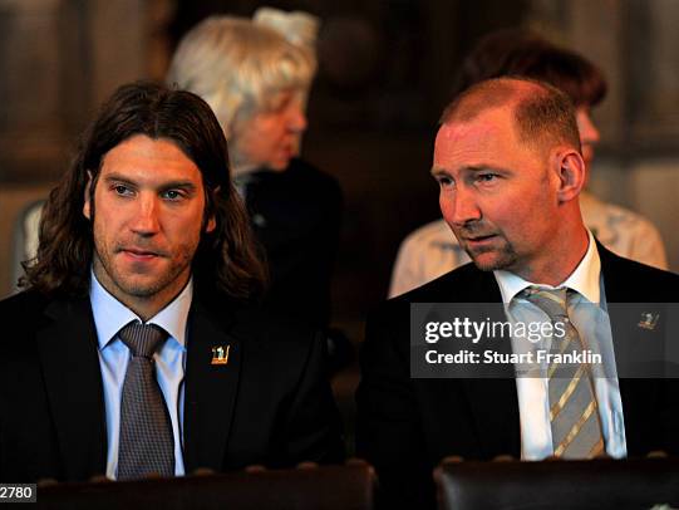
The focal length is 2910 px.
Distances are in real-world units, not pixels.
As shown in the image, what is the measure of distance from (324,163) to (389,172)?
373 millimetres

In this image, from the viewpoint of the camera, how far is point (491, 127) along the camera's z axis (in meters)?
6.31

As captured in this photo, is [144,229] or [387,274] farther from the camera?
[387,274]

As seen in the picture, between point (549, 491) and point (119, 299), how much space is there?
193 cm

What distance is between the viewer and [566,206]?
653 centimetres

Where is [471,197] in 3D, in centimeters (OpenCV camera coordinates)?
(28, -12, 629)

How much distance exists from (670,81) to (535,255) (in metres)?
8.28

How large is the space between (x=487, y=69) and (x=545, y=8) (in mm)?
5984

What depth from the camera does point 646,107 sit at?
14.7 metres

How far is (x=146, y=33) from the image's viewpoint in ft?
47.3

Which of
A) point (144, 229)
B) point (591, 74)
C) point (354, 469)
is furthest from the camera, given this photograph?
point (591, 74)

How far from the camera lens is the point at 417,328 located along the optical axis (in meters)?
6.59

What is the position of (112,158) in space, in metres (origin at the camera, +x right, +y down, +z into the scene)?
(-0.49, -0.21, 6.28)

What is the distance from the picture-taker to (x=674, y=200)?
14522 millimetres

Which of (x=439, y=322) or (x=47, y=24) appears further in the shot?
(x=47, y=24)

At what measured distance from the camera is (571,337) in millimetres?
6304

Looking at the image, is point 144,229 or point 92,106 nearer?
point 144,229

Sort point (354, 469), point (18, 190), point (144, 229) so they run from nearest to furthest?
point (354, 469), point (144, 229), point (18, 190)

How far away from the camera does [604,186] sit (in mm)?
14804

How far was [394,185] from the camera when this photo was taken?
1572 centimetres

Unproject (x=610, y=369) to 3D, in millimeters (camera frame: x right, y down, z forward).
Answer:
(596, 253, 6406)

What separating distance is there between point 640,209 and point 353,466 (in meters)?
10.2

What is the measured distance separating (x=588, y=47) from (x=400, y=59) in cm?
132
